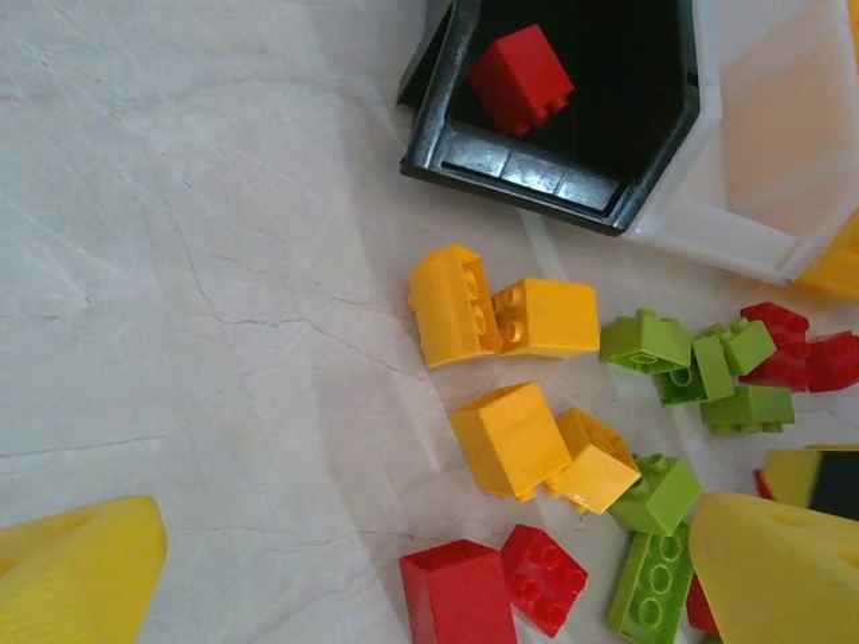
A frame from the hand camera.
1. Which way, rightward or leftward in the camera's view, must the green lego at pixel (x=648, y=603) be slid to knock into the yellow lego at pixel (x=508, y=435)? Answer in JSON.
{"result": "leftward"}
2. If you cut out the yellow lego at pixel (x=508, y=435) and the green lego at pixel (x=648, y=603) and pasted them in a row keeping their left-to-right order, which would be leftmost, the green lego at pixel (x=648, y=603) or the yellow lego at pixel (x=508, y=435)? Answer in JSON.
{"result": "the yellow lego"}
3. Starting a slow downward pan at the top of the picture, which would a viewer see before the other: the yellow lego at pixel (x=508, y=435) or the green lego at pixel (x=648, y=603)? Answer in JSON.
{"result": "the yellow lego"}
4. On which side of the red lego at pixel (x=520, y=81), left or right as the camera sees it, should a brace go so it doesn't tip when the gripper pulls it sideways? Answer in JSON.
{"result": "left"}
